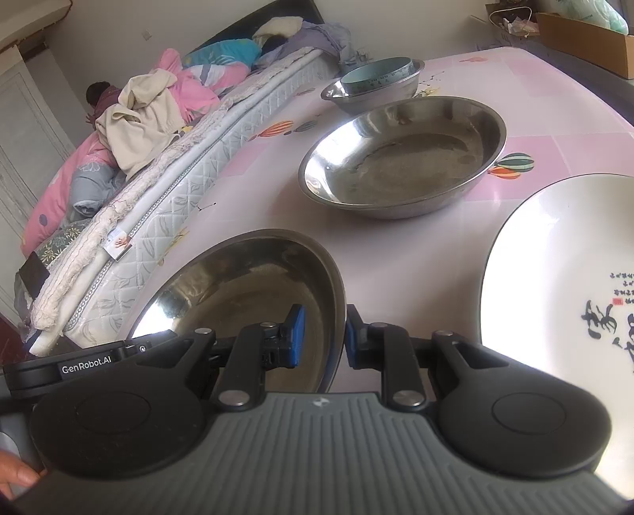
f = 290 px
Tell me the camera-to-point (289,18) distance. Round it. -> 1.51 metres
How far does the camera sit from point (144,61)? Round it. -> 2.02 metres
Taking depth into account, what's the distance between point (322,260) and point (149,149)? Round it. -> 0.98 metres
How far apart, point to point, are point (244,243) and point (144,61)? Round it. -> 2.95 metres
